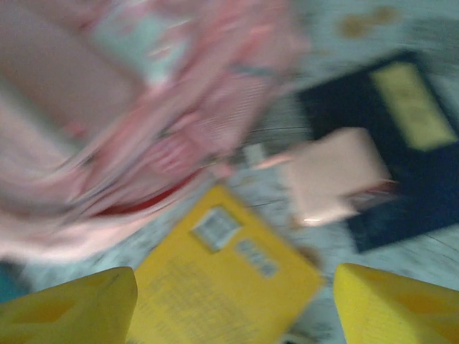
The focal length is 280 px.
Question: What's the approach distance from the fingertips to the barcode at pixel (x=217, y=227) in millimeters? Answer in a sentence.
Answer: The approach depth from the fingertips to the barcode at pixel (x=217, y=227) is about 161 millimeters.

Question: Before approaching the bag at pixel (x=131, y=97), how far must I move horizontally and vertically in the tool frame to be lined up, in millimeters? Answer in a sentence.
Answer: The sideways and vertical offset from the gripper's axis to the bag at pixel (x=131, y=97) is 99 millimeters left and 22 millimeters up.

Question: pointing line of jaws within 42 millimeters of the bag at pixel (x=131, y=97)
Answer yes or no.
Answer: no

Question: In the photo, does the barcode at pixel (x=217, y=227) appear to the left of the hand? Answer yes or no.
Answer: yes

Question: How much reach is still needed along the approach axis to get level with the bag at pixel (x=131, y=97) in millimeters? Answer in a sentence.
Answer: The along-axis distance from the fingertips to the bag at pixel (x=131, y=97) works out to 215 millimeters.

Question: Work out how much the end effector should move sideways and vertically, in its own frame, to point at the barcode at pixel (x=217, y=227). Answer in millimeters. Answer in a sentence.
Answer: In the gripper frame, pointing the fingers straight at the barcode at pixel (x=217, y=227) calls for a shift of 14 millimeters left and 97 millimeters down.

